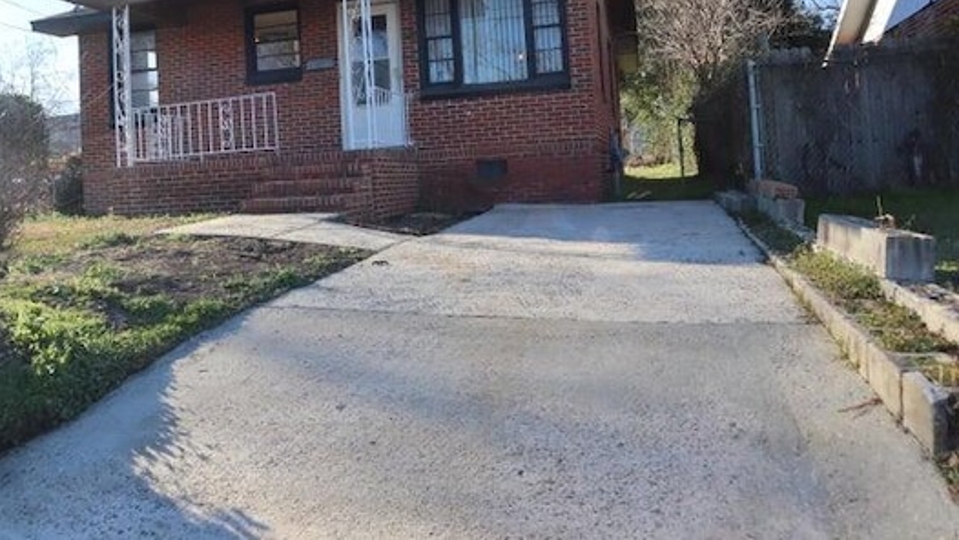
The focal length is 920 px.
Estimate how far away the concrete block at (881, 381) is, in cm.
393.4
